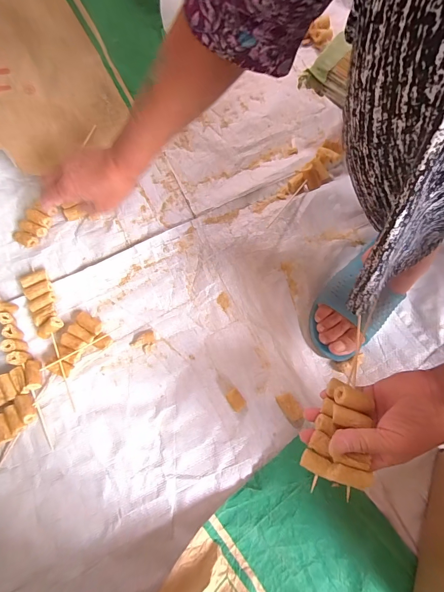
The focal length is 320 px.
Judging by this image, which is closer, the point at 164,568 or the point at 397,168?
the point at 397,168

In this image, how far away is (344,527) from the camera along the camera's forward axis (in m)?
0.39

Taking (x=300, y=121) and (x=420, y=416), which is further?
(x=300, y=121)

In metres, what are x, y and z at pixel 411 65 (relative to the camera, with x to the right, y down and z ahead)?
(0.083, -0.101, 0.140)

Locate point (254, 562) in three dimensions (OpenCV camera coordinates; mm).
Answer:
(39, 323, 385)

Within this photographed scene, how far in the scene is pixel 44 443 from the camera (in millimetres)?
431

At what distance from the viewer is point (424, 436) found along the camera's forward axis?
0.915 ft

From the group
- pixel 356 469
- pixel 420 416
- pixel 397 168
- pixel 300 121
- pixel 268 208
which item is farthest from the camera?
pixel 300 121

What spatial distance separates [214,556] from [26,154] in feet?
2.15

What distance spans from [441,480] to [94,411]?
1.496 feet

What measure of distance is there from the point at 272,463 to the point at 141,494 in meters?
0.18

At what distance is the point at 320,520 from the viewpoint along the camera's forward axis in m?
0.39

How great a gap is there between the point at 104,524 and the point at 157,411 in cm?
14.8

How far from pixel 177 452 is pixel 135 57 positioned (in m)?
0.66

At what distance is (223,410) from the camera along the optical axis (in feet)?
1.45

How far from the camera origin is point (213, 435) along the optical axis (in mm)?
434

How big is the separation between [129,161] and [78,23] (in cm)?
33.7

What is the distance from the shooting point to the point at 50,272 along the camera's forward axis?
499 mm

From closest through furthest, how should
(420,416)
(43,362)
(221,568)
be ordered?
(420,416) < (221,568) < (43,362)

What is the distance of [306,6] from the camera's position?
229mm

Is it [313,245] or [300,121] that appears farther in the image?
[300,121]

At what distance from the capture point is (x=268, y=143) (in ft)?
1.86

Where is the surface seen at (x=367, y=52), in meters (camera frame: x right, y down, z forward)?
(0.073, -0.123, 0.161)
